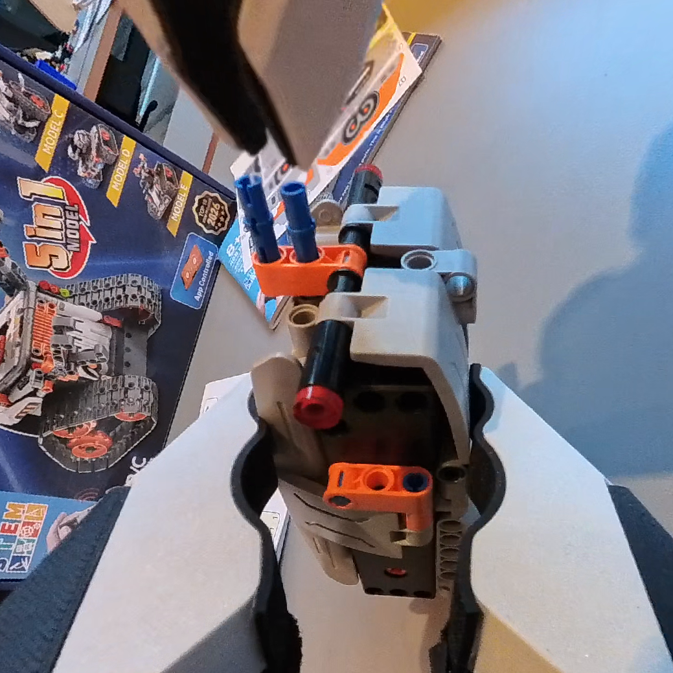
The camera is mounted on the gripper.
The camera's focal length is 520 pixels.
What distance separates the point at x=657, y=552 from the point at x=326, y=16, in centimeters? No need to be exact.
9
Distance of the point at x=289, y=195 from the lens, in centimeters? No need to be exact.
10
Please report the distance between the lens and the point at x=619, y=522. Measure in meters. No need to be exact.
0.08
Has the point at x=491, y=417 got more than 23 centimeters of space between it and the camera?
No
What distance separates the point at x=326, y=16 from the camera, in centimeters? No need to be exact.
7
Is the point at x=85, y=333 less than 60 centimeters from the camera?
Yes
